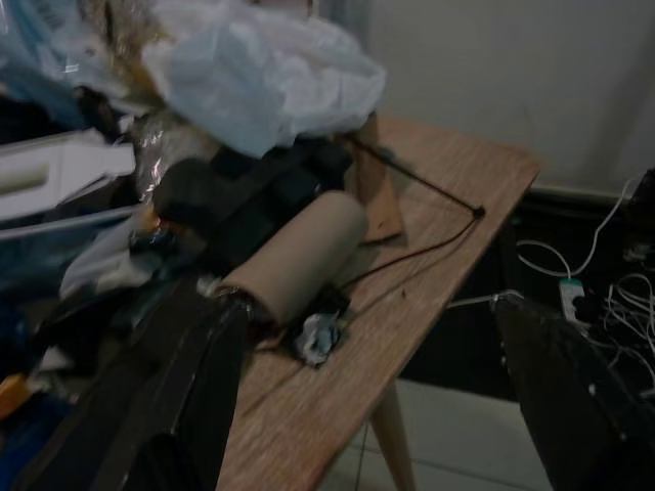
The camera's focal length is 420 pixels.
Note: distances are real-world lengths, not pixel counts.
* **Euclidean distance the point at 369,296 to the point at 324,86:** 5.8 inches
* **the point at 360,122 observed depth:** 11.9 inches
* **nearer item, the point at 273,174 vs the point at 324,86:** the point at 273,174
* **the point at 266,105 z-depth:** 9.6 inches
